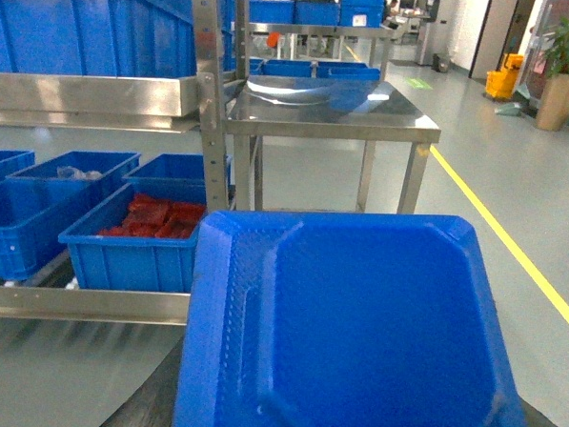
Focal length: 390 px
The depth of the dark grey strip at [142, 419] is 0.063m.
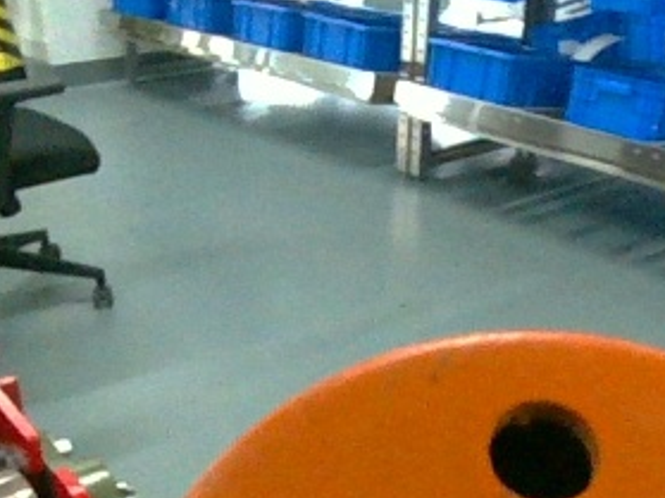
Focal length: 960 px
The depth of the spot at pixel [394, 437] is 0.076m.
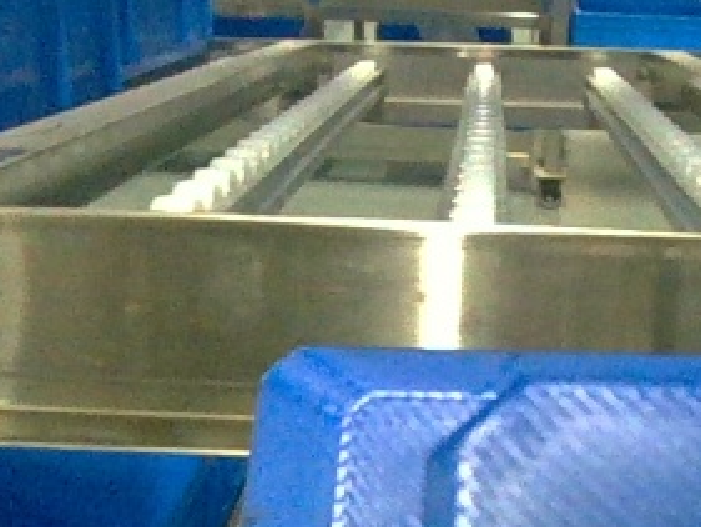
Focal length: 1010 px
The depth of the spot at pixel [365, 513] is 0.067m.
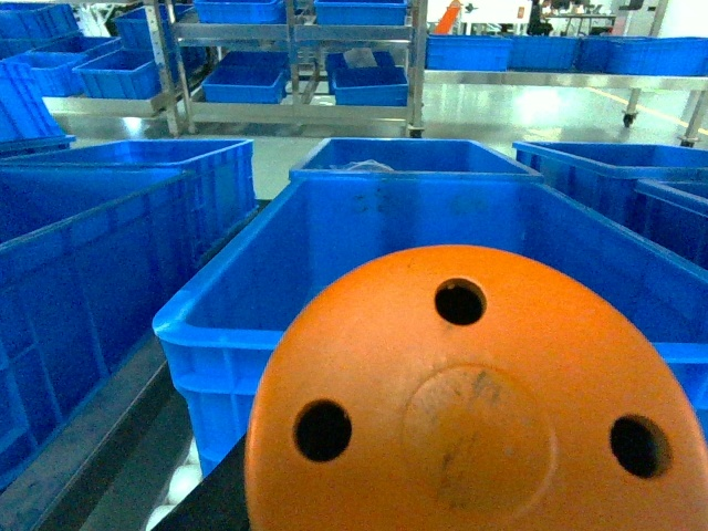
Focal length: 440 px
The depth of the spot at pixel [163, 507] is 0.314m.
